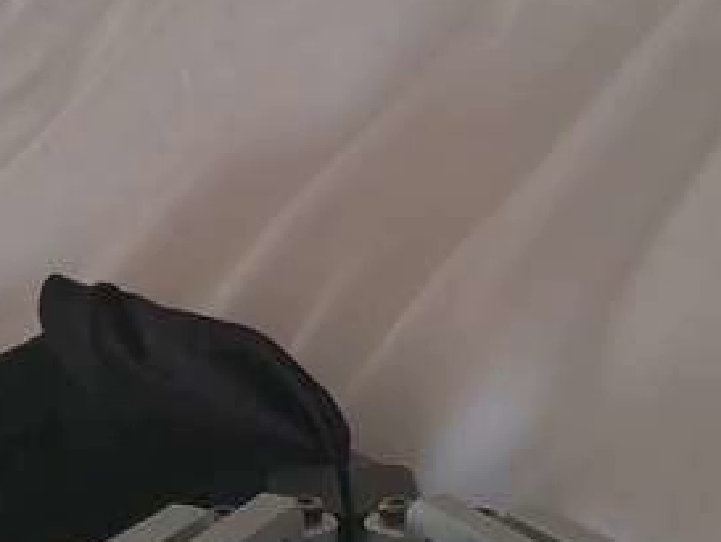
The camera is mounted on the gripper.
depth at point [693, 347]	208 millimetres
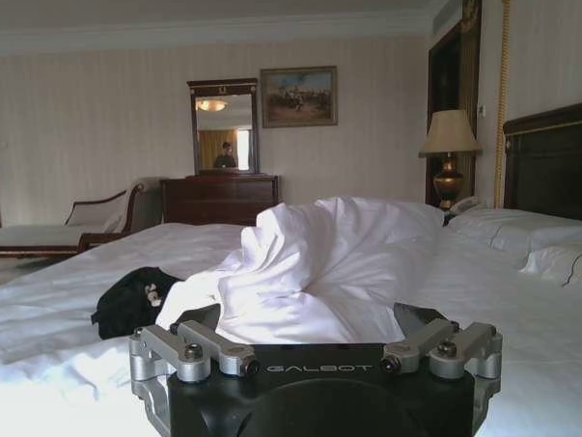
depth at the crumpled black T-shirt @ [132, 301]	828 millimetres
